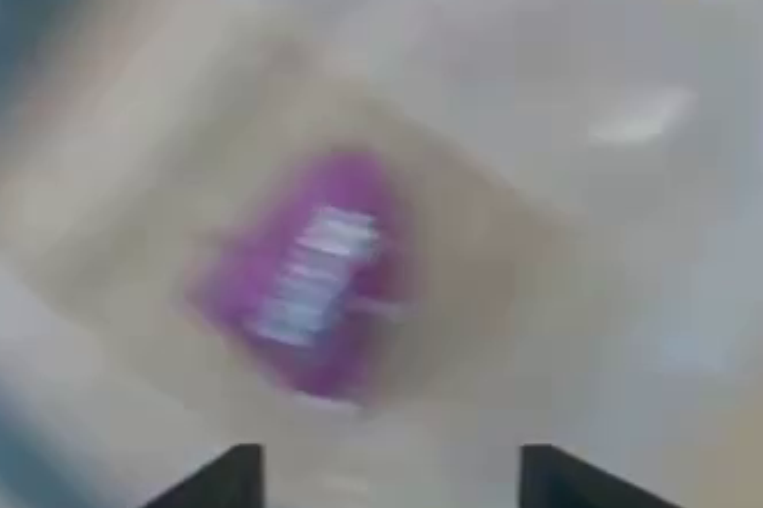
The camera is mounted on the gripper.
[INFO] end effector tip to the purple packet at pixel (302, 276) distance: 7 inches
